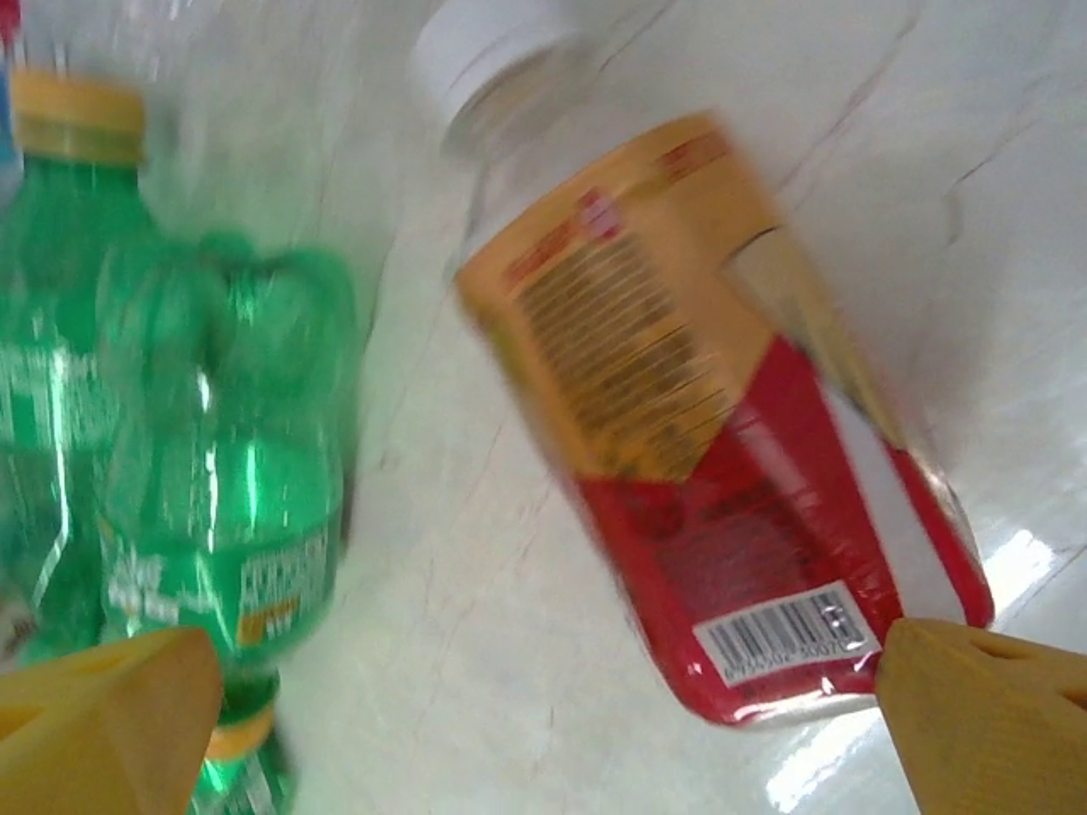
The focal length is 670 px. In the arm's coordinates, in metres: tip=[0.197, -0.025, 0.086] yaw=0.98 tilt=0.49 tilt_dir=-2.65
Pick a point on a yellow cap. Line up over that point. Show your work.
Yellow cap: pixel (70, 118)
Spot straight below the gripper: (599, 592)
Gap right in the picture ≈ -0.146 m
Gap up in the picture ≈ 0.090 m
Picture right, in the arm's axes = (cos(yaw), sin(yaw)) = (cos(0.98), sin(0.98)) = (0.557, 0.830)
Picture up, in the arm's axes = (-sin(yaw), cos(yaw)) = (-0.830, 0.557)
Move = gap right * picture right + gap up * picture up = -0.146 * (0.557, 0.830) + 0.090 * (-0.830, 0.557) = (-0.156, -0.071) m
Goal = tip + move = (0.197, -0.025) + (-0.156, -0.071) = (0.041, -0.096) m
Length of the move = sqrt((-0.156)^2 + (-0.071)^2) = 0.171 m
Lined up already (within 0.02 m)? 0.171 >= 0.02, so no
